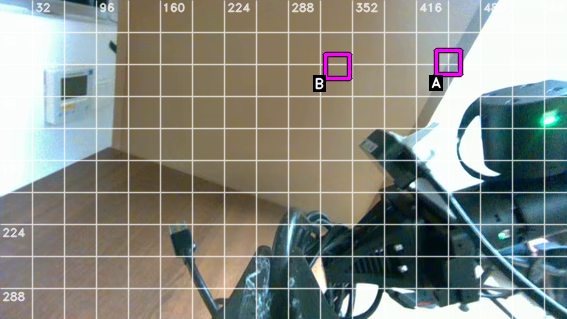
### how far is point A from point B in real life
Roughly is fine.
around 27 centimetres

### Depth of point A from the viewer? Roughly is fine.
around 71 centimetres

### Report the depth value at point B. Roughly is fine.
around 75 centimetres

